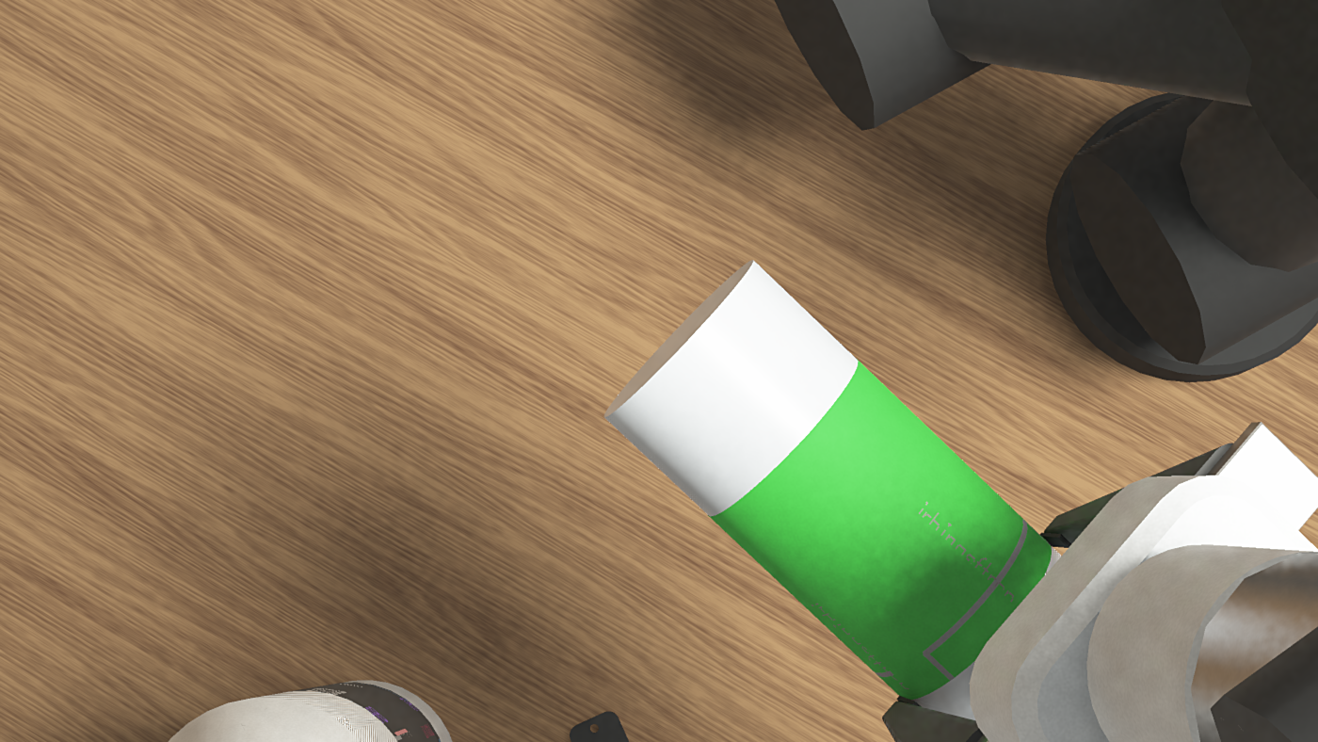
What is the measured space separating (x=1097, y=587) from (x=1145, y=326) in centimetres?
48.3

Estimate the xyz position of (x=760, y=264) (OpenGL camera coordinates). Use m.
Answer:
(0.048, 0.051, -0.952)

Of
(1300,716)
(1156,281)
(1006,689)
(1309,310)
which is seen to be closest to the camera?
(1300,716)

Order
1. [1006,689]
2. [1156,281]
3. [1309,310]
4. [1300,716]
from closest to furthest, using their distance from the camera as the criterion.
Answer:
[1300,716], [1006,689], [1156,281], [1309,310]

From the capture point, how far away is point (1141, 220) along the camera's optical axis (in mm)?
813

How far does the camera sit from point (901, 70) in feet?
2.494

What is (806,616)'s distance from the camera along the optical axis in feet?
3.054

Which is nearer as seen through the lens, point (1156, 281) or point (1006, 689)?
point (1006, 689)

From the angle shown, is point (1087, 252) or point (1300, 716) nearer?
point (1300, 716)

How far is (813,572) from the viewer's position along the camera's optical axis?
539mm

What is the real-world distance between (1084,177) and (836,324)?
0.148 m

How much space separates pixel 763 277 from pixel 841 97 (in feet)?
0.942

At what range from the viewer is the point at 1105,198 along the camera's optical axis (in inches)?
33.12

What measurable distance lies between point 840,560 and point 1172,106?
15.06 inches

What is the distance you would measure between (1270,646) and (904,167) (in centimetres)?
63.8

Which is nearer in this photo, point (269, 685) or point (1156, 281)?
point (1156, 281)

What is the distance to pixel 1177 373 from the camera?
916 mm

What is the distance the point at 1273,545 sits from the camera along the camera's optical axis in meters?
0.423

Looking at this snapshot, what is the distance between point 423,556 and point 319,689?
0.504ft

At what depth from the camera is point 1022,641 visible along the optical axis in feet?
1.396

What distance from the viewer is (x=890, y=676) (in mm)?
551

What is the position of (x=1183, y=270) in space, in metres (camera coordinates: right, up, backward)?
(0.209, 0.040, -0.796)

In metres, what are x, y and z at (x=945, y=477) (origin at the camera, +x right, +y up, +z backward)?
(0.077, -0.029, -0.540)
